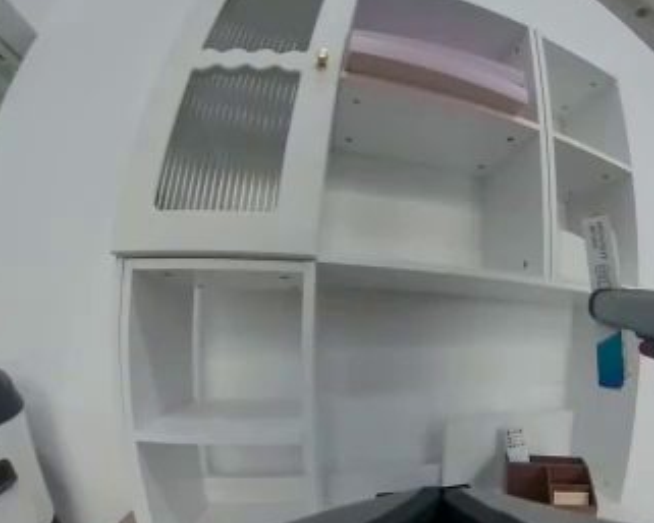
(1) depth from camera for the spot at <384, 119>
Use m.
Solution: 0.617
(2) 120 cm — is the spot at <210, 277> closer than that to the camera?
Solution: Yes
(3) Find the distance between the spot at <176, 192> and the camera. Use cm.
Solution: 46.9
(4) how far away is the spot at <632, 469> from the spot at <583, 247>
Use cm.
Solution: 56.5
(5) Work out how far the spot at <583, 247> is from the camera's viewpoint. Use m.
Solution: 0.506
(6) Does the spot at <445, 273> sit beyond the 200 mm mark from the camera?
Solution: Yes
